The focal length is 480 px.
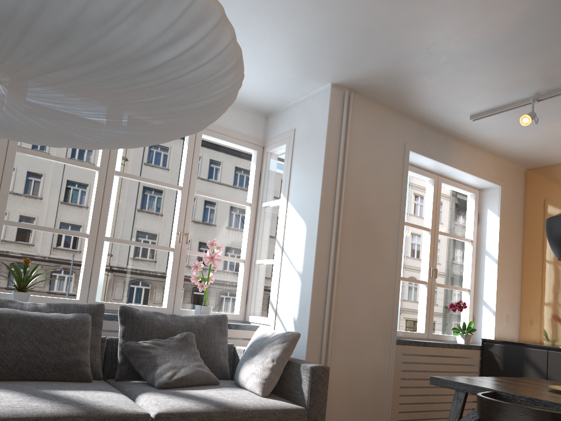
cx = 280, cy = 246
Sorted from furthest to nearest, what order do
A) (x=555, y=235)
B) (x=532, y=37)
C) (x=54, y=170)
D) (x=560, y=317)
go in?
(x=54, y=170) → (x=560, y=317) → (x=532, y=37) → (x=555, y=235)

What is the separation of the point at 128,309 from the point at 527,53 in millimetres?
3137

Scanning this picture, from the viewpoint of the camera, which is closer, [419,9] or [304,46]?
[419,9]

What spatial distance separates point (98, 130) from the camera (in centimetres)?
149

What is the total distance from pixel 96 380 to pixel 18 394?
27.0 inches

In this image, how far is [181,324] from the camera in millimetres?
3399

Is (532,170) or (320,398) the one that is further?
(532,170)

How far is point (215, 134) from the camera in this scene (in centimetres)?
433

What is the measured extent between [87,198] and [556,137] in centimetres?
5514

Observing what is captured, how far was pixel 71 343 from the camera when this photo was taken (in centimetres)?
281

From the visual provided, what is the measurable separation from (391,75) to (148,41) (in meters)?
2.95

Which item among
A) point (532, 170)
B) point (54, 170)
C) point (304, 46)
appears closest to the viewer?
point (304, 46)

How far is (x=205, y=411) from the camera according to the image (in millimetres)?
2532

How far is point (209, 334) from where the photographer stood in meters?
3.47

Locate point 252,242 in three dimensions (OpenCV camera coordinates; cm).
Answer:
(-26, -5, 451)

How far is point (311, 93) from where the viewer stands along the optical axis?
4.07 m

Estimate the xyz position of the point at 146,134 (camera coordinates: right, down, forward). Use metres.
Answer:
(-0.43, -0.36, 1.55)

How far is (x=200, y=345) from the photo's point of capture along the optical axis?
11.1 ft

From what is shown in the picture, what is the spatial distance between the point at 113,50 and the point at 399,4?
89.7 inches

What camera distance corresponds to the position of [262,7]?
2.99 metres

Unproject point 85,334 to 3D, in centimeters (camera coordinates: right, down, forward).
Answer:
(-117, 52, 290)

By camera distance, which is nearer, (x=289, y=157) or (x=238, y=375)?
(x=238, y=375)

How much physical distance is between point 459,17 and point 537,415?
224cm
